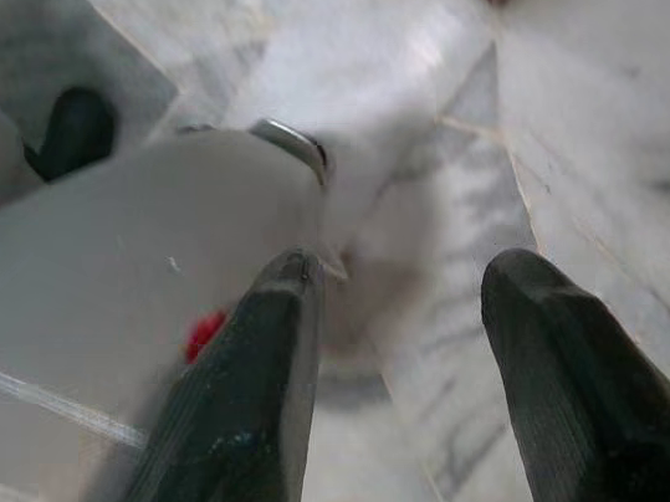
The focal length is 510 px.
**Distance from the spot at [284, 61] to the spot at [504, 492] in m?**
0.623 m

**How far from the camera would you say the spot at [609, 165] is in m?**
0.593 m

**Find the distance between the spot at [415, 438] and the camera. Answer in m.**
0.658 m

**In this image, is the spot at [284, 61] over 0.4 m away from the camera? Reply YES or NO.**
YES

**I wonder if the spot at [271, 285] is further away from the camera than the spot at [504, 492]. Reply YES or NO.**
NO

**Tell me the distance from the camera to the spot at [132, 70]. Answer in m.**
0.594 m

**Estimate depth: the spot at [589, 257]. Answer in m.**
0.614 m

